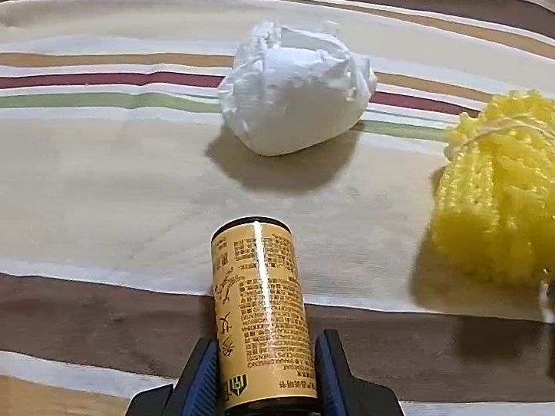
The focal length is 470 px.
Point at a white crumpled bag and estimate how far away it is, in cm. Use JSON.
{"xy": [295, 90], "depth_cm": 15.7}
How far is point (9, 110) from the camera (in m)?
0.200
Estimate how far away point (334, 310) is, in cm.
14.0
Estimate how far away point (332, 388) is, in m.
0.094
